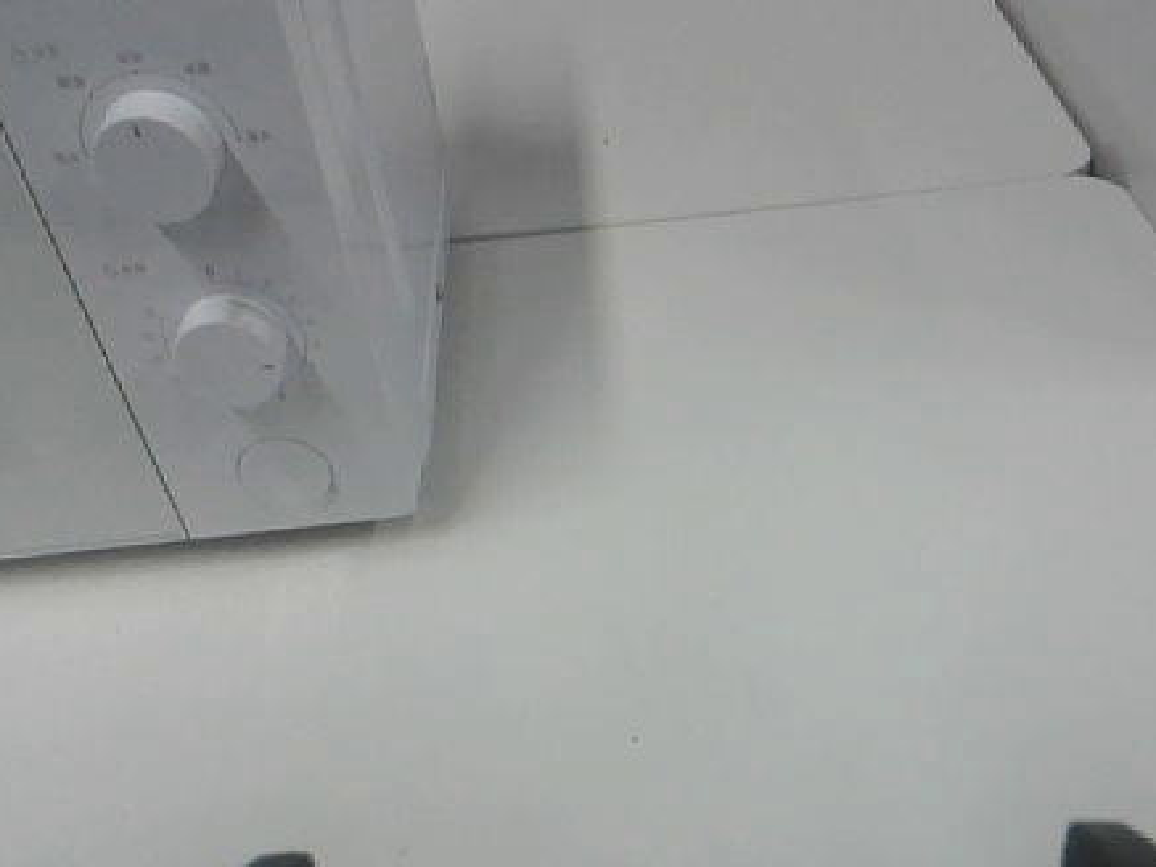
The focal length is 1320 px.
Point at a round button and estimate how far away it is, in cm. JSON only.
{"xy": [157, 146], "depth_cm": 38.8}
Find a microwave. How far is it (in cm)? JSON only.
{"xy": [133, 236], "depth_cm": 42.2}
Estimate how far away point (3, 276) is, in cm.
42.8
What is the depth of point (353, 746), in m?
0.452
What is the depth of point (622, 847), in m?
0.420
